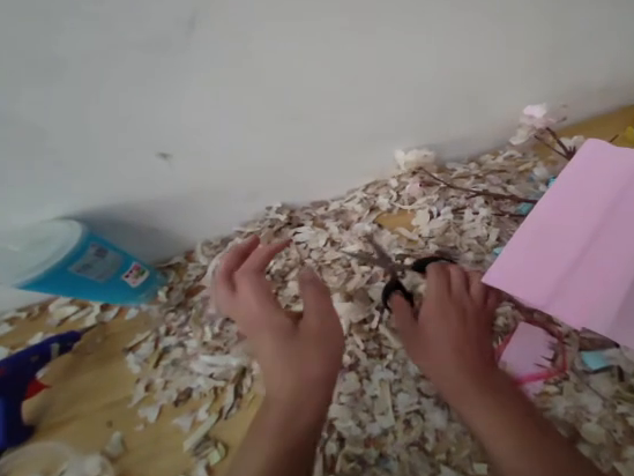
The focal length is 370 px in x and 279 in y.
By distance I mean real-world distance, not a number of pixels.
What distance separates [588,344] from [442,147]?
0.357 metres

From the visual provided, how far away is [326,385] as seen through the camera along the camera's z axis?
0.937 ft

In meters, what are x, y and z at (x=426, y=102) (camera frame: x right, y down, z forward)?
(0.140, -0.235, 0.434)

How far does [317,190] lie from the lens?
0.531 meters

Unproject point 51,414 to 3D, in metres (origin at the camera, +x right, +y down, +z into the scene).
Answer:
(-0.261, 0.234, 0.521)

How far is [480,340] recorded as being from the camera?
33.3cm

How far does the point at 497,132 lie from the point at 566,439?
45.0cm

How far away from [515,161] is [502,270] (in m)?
0.257

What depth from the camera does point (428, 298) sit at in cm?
33.9

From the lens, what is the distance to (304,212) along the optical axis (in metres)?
0.553

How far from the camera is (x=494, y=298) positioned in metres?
0.352

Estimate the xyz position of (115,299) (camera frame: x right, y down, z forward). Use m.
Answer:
(-0.226, 0.088, 0.537)

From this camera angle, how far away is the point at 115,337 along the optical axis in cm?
55.4

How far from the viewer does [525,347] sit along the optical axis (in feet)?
1.091

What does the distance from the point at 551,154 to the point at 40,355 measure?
68.1 centimetres

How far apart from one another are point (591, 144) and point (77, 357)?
0.679 metres

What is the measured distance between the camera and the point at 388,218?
494 mm

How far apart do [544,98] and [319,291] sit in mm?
449
